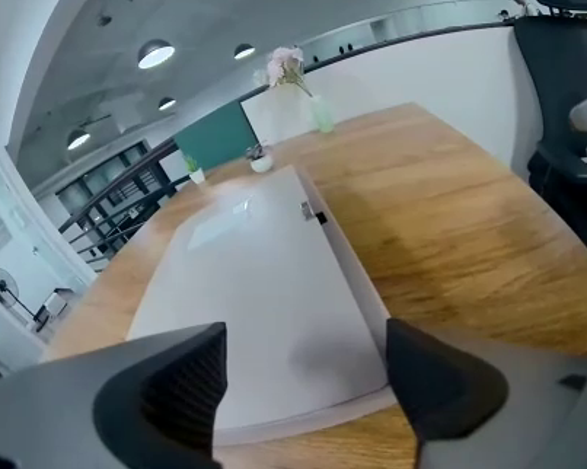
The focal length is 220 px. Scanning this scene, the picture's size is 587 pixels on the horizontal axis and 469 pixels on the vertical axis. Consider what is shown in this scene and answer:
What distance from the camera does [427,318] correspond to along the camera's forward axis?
15.6 centimetres

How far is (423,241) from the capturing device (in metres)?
0.21

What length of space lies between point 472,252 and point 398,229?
8.6 centimetres

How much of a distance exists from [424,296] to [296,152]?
0.56 m

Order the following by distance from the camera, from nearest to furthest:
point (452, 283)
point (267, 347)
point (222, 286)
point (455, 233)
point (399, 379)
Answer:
1. point (399, 379)
2. point (267, 347)
3. point (222, 286)
4. point (452, 283)
5. point (455, 233)

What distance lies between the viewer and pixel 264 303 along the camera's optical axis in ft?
0.41

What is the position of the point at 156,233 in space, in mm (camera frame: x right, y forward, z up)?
(-397, 589, -3)

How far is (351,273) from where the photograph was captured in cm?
15.2

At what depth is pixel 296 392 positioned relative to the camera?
95 millimetres

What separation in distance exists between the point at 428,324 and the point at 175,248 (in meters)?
0.25

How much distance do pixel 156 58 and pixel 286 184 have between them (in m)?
3.37

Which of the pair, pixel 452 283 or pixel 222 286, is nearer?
pixel 222 286

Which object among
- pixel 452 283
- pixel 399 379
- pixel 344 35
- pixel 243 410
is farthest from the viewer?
pixel 344 35

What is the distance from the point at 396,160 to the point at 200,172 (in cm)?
73.3

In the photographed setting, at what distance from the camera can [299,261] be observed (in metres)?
0.13

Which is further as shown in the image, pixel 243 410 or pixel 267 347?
pixel 267 347

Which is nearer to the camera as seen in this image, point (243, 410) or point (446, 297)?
point (243, 410)

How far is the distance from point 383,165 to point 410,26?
23.356 ft

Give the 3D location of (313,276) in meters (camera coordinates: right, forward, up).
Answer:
(0.012, 0.131, -0.025)

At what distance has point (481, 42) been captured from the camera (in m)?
0.42

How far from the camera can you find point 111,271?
1.743 ft

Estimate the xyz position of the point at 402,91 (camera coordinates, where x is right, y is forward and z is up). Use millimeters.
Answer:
(370, 608, 490)

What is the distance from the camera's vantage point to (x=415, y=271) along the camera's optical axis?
192 mm
